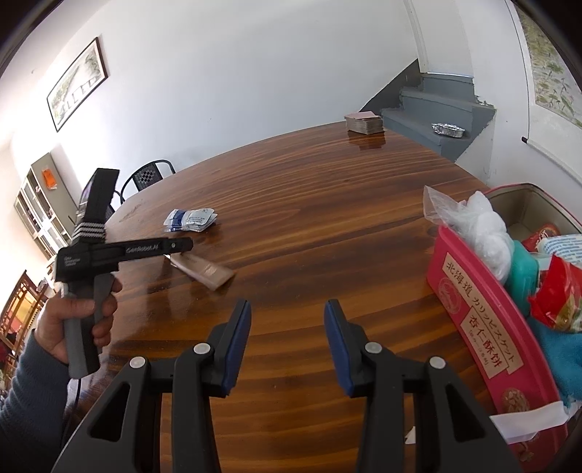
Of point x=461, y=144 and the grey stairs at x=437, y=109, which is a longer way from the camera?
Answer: The grey stairs at x=437, y=109
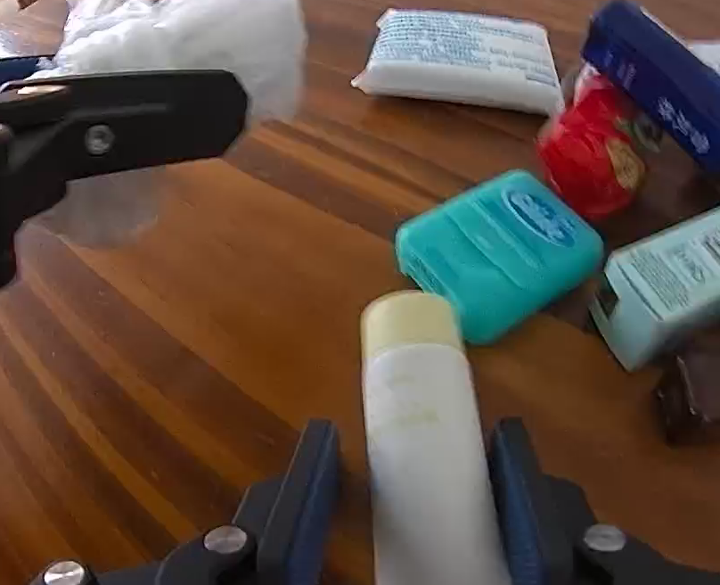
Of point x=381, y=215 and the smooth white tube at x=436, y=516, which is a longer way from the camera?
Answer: Point x=381, y=215
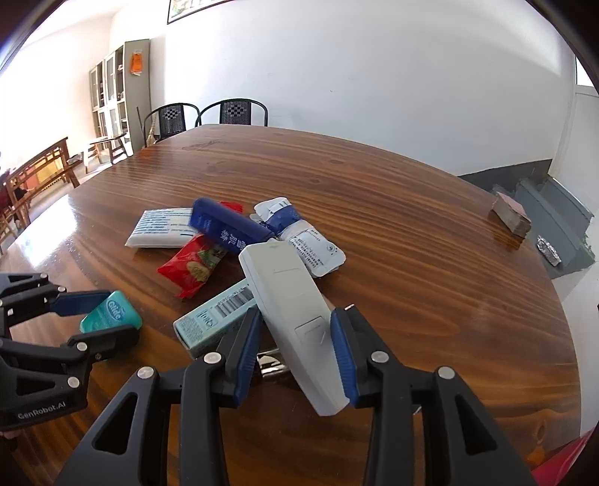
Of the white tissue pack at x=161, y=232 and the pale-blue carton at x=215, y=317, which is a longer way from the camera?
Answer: The white tissue pack
